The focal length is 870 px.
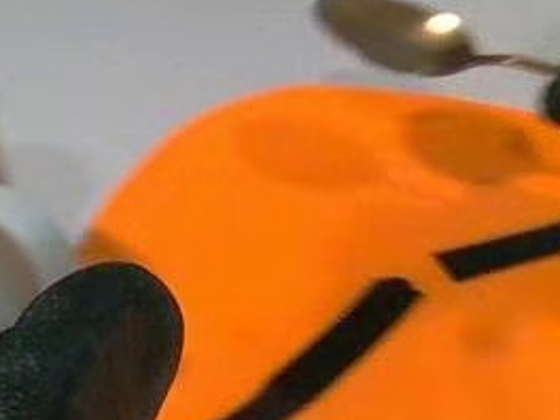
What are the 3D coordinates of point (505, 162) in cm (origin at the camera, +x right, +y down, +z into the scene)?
(8.9, -1.9, 33.7)

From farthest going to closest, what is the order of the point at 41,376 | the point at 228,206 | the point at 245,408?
the point at 228,206 > the point at 245,408 > the point at 41,376

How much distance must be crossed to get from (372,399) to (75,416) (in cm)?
18.4

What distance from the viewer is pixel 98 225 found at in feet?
1.05

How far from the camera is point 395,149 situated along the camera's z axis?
0.35 metres

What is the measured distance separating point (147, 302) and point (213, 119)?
28.3cm

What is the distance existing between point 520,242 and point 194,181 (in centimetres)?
12.8

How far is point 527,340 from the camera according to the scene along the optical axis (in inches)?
10.22

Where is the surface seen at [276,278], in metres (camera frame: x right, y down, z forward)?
(-0.001, 0.024, 0.297)

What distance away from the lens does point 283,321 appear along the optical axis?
0.28 metres

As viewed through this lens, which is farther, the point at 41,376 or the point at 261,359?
the point at 261,359

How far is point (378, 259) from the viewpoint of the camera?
0.30 m

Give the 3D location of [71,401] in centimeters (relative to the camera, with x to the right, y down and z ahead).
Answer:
(-1.7, 1.6, 7.1)

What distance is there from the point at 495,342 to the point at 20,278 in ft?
0.46

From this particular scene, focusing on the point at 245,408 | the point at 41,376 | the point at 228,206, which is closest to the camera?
the point at 41,376

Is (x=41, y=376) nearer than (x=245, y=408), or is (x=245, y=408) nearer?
(x=41, y=376)

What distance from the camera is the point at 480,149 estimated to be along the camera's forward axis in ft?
1.13

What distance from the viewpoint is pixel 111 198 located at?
0.34 metres

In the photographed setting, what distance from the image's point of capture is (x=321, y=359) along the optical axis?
0.26 metres

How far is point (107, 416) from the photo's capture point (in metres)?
0.08

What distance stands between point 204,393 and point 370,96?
0.569ft
